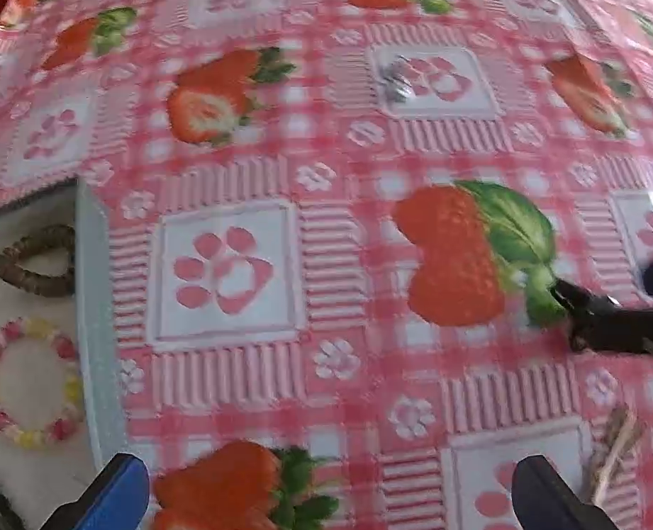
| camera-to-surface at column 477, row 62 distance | 10 inches |
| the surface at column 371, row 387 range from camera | 7 inches |
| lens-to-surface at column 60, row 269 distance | 8 inches |
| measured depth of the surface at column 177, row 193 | 9 inches |
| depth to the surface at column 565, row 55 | 11 inches |
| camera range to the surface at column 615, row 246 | 8 inches |
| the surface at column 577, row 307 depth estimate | 7 inches |
